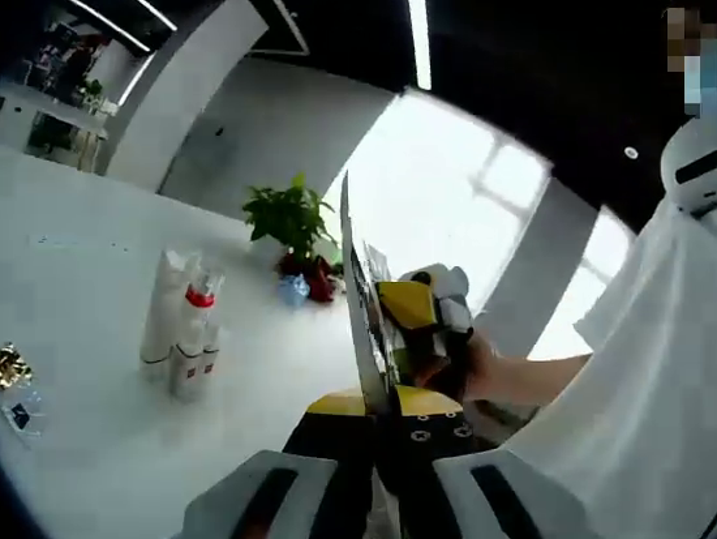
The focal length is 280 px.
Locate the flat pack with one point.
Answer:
[359,298]

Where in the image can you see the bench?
[87, 444]

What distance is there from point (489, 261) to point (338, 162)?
168.9 cm

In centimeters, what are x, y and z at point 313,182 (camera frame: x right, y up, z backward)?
(-44.2, 84.4, -256.7)

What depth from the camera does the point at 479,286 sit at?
225.2cm

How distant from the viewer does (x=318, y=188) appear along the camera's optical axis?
256.0 centimetres

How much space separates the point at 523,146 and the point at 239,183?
296.6 centimetres

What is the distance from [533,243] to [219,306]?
2.423 meters

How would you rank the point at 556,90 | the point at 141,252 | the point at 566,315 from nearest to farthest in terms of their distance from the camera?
the point at 141,252
the point at 556,90
the point at 566,315

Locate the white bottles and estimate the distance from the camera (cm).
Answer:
[181,329], 26.5 cm

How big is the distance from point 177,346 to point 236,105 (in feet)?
11.368

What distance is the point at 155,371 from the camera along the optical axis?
0.878ft

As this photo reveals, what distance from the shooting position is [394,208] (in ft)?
8.012

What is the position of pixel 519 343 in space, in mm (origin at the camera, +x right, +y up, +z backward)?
(1410, -661, -2075)

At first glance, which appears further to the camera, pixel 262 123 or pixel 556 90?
pixel 262 123

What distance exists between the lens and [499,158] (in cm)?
223.8

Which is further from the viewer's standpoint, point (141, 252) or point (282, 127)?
point (282, 127)

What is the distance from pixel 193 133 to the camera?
273.9cm

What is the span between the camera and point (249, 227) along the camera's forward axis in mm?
1580

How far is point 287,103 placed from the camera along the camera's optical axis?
2.632 m
